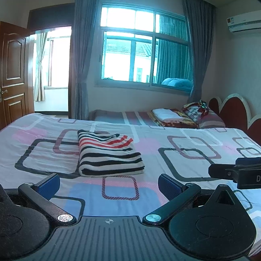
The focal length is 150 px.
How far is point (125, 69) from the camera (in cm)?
219.7
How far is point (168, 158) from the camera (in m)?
0.593
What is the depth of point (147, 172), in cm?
50.4
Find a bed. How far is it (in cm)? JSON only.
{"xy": [149, 201], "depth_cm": 37.9}
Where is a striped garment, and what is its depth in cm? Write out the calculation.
Position in the image: (109, 153)
Edges: (79, 153), (140, 153)
Apparent span = 140 − 79 = 61 px
Actual span ≈ 21.1 cm
Distance = focal length × actual span / apparent span = 150 × 21.1 / 61 = 51.9 cm
